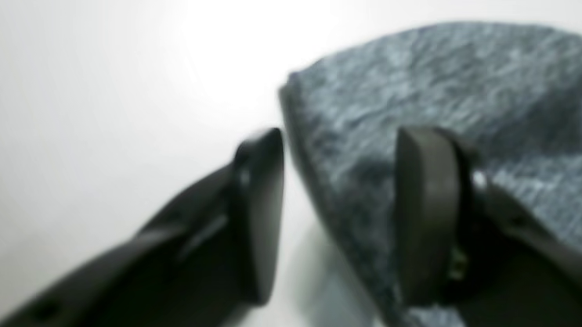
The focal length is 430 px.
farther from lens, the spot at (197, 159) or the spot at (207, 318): the spot at (197, 159)
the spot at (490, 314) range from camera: 80 millimetres
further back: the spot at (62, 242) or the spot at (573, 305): the spot at (62, 242)
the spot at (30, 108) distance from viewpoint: 102 millimetres
